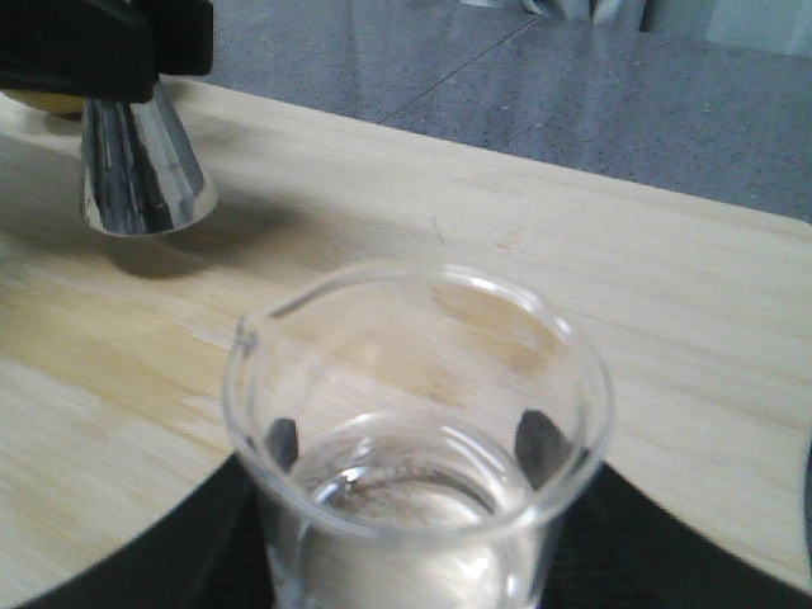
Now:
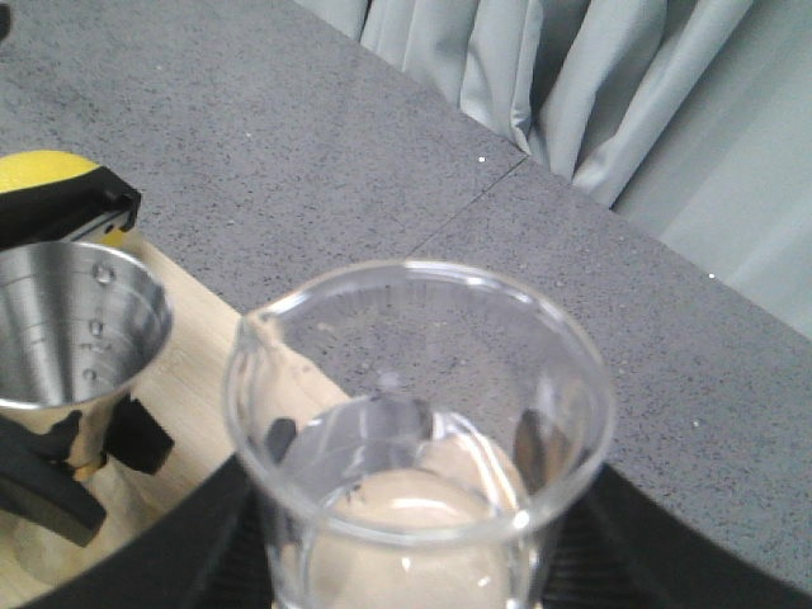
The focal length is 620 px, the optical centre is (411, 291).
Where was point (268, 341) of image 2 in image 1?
moved
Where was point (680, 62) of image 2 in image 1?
out of view
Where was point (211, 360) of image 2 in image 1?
[269, 127]
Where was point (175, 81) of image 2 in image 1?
hidden
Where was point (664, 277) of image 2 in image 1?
[717, 58]
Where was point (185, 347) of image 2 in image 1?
[240, 122]
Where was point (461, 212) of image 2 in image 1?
[487, 51]
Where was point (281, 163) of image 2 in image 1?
[299, 48]
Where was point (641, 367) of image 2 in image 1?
[725, 108]
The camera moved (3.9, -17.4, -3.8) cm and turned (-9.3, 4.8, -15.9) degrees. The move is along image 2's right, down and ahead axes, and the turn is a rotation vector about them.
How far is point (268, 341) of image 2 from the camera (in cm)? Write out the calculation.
In image 1: it moved, so can't triangulate
Depth by eye ≈ 9.5 cm
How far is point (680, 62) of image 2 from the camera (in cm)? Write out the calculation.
In image 1: out of view, so can't triangulate
Depth by eye ≈ 44.4 cm
